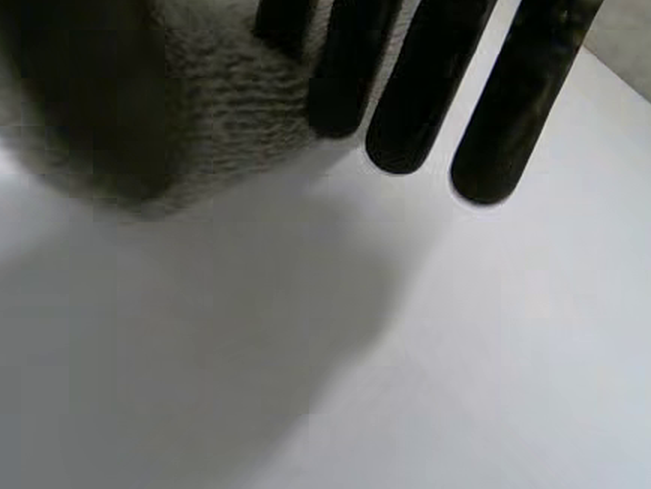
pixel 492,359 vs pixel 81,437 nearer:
Pixel 81,437.
